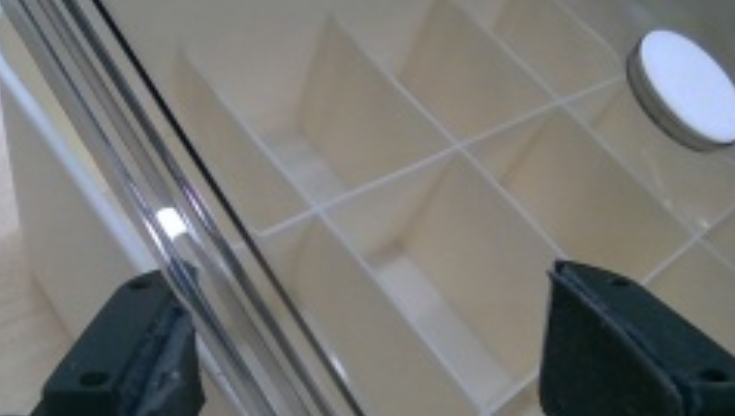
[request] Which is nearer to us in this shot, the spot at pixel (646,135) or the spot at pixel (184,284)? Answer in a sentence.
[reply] It's the spot at pixel (184,284).
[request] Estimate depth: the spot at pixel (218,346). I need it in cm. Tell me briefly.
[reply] Approximately 8.6 cm.
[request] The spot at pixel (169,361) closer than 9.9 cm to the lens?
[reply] yes
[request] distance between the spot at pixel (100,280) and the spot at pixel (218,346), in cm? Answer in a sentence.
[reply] The distance is about 5.1 cm.
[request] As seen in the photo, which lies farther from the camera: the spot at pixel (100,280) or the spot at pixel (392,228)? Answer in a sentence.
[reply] That's the spot at pixel (392,228).
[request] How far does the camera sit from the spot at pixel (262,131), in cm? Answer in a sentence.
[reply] I'd say 23.9 cm.
